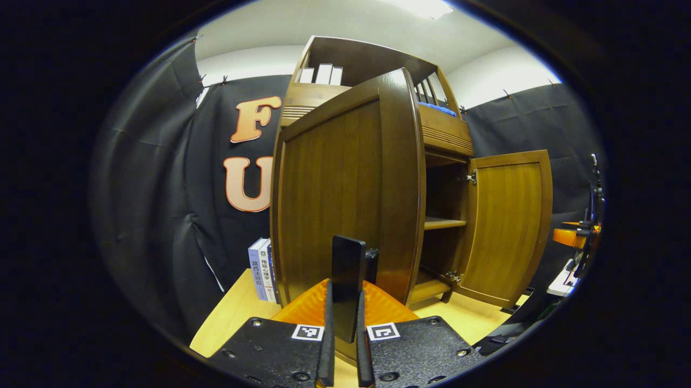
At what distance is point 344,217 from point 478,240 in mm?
473

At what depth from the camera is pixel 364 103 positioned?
17.0cm

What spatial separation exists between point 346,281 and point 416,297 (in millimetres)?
492

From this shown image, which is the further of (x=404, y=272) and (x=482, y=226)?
(x=482, y=226)

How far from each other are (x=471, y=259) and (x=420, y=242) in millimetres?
484

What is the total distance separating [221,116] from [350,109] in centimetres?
107.8

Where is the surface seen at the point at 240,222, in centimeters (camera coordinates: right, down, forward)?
(-58.7, 17.3, 84.0)

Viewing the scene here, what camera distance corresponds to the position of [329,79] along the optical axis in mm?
439

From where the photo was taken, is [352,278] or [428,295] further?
[428,295]

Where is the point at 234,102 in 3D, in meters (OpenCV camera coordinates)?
(-0.714, -0.690, 0.795)

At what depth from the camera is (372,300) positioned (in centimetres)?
9.1

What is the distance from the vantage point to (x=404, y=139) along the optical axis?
0.13m

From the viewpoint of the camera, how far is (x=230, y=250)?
2.735 feet

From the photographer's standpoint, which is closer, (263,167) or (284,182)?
(284,182)

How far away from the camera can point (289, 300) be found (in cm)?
32.7

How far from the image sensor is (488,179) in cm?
37.1

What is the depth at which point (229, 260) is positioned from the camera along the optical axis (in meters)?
0.83
